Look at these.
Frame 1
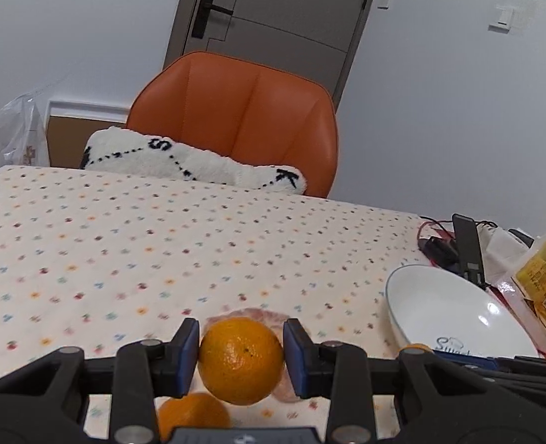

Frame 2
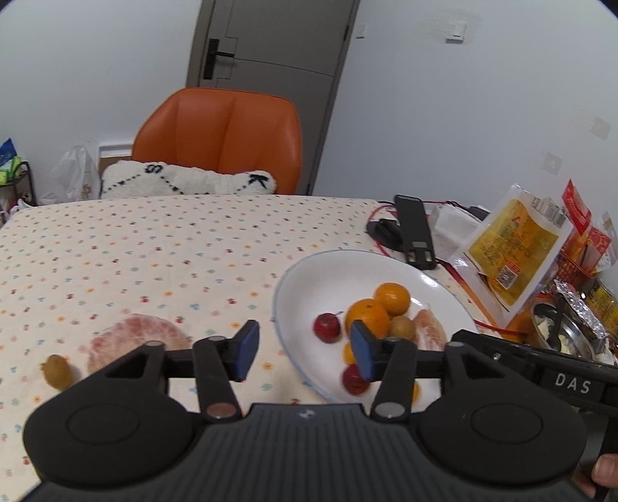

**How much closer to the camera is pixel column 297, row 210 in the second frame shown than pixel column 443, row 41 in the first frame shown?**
72.6 centimeters

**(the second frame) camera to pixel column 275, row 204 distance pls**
47.7 centimeters

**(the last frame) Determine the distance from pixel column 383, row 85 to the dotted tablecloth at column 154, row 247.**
132.1 centimeters

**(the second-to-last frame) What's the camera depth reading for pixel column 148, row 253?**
34.2 centimeters

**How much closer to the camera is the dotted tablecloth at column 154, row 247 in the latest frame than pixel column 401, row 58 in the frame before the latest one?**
111.2 centimeters

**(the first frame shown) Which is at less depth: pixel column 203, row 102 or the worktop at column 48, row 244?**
the worktop at column 48, row 244

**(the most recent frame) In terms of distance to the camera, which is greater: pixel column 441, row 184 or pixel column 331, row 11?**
pixel column 331, row 11

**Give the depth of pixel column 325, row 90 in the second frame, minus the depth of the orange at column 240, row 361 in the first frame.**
141.2 centimeters

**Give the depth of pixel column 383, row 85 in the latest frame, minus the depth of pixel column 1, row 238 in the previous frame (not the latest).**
90.0 centimeters

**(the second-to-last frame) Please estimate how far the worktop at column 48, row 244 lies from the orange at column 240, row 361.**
26.6 centimeters

